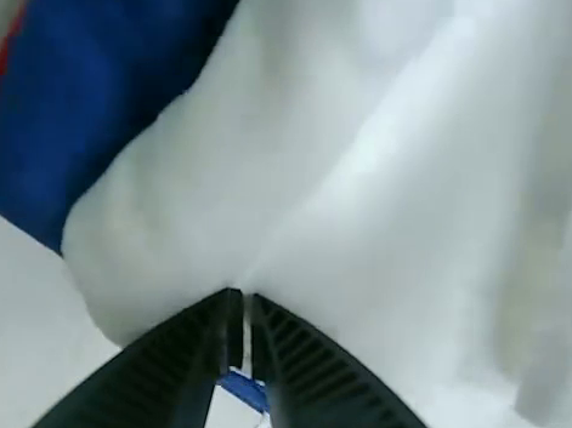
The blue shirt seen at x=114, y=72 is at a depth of 12.0 centimeters.
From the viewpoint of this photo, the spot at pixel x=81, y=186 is 12.7 centimeters away.
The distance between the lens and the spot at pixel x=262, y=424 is 19.7 centimeters.
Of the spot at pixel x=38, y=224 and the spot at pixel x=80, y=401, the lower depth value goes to the spot at pixel x=80, y=401.
